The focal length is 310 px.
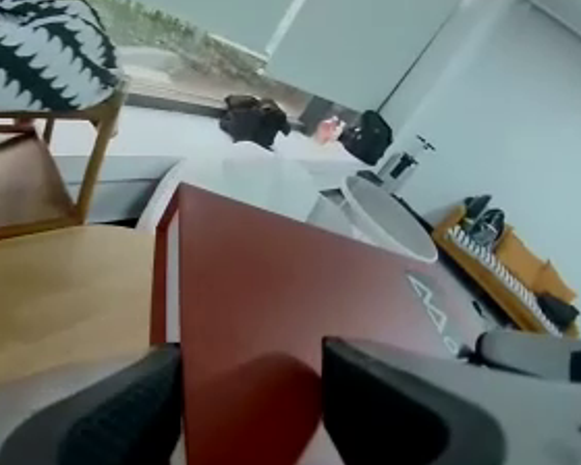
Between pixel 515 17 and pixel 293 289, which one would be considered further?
pixel 515 17

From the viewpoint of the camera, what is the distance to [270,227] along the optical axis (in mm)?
146

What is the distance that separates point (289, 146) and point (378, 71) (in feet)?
3.130

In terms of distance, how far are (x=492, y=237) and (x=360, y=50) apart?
7.003 ft

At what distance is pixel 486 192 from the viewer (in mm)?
3027

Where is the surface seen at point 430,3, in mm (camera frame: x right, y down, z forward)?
(984, -1471, 1687)

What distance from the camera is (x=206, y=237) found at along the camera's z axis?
129mm

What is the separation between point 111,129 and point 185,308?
388mm

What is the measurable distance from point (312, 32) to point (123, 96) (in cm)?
109.6

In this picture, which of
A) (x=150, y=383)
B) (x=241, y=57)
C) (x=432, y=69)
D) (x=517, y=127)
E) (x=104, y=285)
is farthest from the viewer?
(x=517, y=127)

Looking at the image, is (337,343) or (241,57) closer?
(337,343)

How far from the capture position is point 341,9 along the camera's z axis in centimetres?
117.4

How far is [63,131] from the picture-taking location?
25.73 inches

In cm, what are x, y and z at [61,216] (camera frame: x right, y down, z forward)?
(-37.4, -1.6, 43.1)

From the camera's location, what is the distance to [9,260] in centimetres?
33.1

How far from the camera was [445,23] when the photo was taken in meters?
2.118

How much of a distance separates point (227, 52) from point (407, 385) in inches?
56.48

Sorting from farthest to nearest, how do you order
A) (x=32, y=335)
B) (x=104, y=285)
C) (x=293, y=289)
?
(x=104, y=285) → (x=32, y=335) → (x=293, y=289)

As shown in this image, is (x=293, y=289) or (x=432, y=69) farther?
(x=432, y=69)

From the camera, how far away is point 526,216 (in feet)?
9.466

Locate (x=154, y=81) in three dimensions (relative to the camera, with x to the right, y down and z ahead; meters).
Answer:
(-0.528, -0.590, 1.058)

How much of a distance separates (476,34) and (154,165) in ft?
9.049

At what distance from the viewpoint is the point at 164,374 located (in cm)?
9.5
